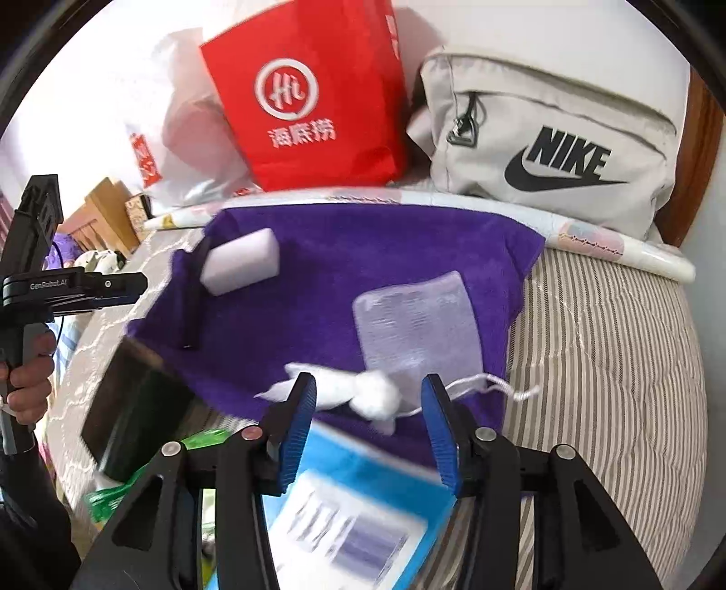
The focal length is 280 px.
I'd like the distance from the camera to the blue packet located at (354, 508).

4.0in.

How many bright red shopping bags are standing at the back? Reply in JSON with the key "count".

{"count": 1}

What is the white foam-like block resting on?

It is resting on a spread-out piece of purple fabric.

what depth is the point at (203, 441) at

6.5in.

How far away from the viewer does the spot located at (359, 393) sit?

6.6in.

need distance the red bag located at (309, 100) to the point at (180, 196)

10.5in.

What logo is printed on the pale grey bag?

A black Nike name and swoosh

